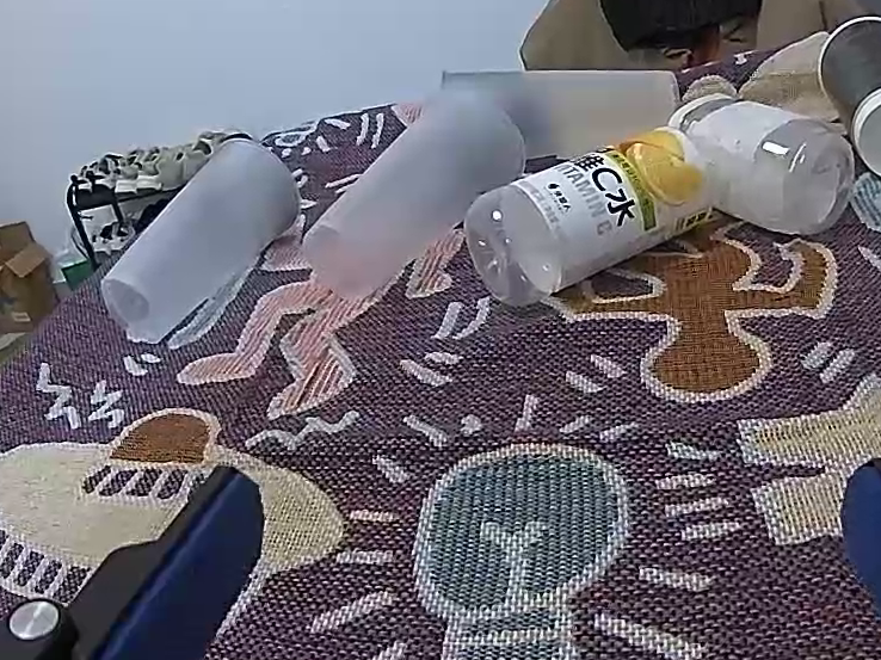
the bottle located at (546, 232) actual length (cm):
13.7
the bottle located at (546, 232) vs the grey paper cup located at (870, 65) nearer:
bottle
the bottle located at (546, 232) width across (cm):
6.0
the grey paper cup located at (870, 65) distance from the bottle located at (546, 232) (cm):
27.6
